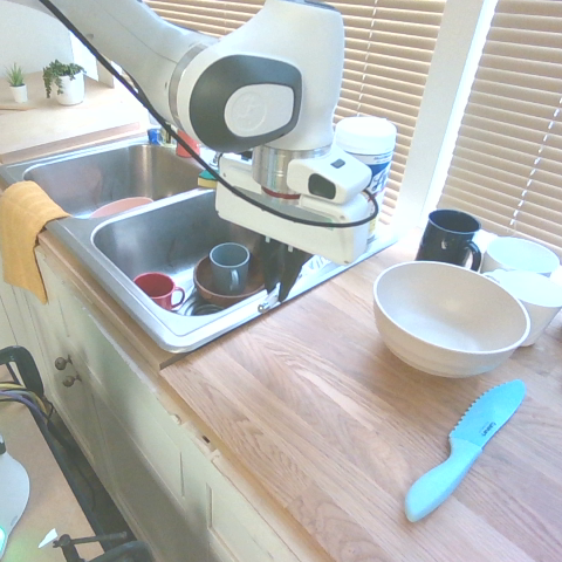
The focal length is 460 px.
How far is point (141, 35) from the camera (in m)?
0.446
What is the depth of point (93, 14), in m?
0.413
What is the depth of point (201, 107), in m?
0.388
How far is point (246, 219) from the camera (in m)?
0.571
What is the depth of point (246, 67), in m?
0.379
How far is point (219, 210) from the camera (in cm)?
59.5
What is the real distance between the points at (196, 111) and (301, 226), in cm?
18.9
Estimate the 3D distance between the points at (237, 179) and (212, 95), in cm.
17.6
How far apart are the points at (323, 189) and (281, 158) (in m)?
0.052
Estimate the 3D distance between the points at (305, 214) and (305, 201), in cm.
2.6
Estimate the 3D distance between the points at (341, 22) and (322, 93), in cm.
5.9
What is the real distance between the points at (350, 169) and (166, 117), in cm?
19.2
